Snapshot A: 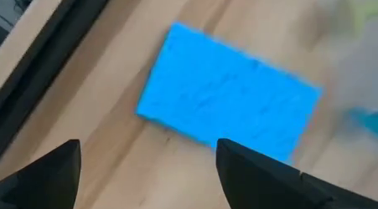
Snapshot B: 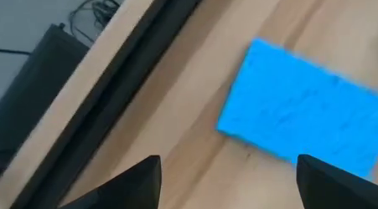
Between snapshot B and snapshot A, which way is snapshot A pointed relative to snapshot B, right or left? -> right
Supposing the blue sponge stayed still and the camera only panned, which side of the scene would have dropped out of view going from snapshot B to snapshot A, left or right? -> left
